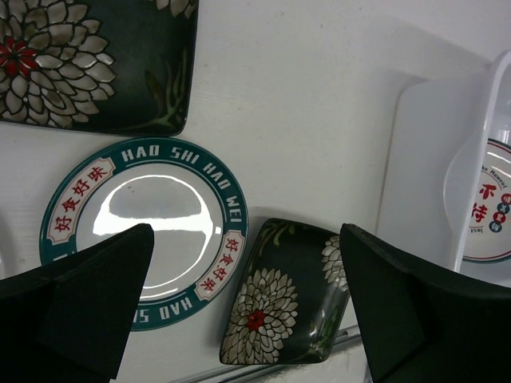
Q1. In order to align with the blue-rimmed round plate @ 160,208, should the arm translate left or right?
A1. Left, judging by the image.

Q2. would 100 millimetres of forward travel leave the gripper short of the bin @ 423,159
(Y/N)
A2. Y

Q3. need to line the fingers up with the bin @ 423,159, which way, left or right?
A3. Right, as far as I can tell.

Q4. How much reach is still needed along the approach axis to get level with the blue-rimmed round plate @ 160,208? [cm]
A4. 11.1 centimetres in the pointing direction.

